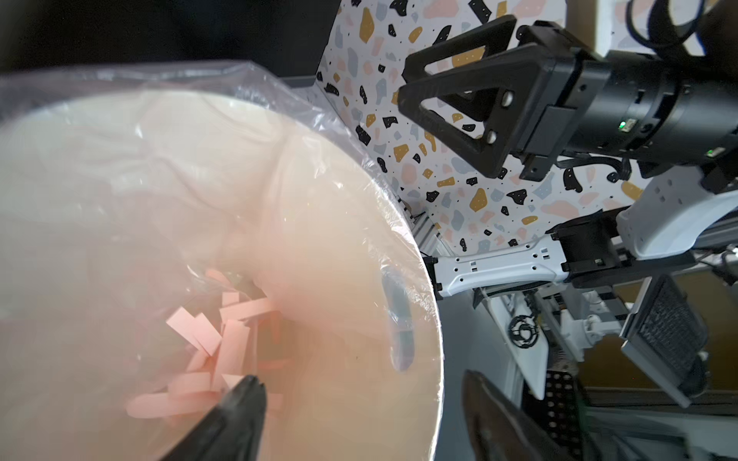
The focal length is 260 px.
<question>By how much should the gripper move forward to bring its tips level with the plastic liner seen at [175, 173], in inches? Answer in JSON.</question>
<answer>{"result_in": 3.8}</answer>
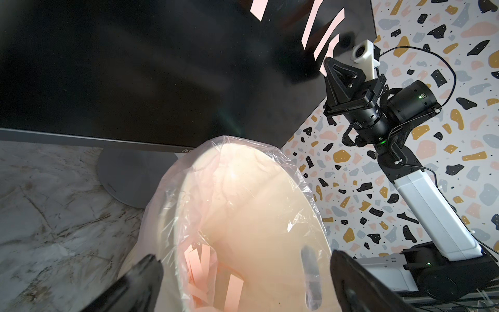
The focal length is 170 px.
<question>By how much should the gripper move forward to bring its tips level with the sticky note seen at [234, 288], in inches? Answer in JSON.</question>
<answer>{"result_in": 3.1}</answer>
